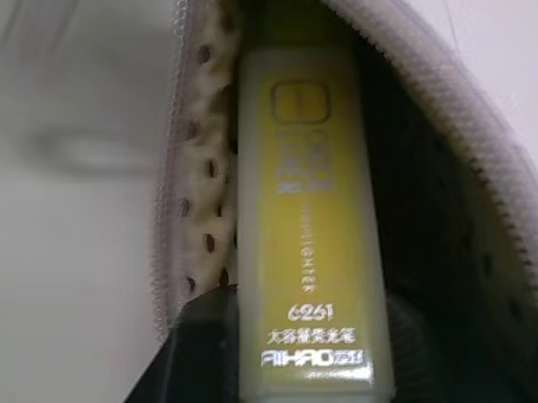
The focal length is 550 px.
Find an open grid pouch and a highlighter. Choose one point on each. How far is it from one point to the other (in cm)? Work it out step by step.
Open grid pouch: pixel (506, 195), depth ≈ 6.9 cm
Highlighter: pixel (313, 236), depth ≈ 8.6 cm
Difference across the image ≈ 2.3 cm
Depth difference = 8.6 - 6.9 = 1.7 cm
Distance = sqrt(difference across the image^2 + depth difference^2) = sqrt(2.3^2 + 1.7^2) = 2.9 cm
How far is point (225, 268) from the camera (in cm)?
9.9
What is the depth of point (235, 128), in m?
0.10
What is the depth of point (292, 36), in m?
0.10
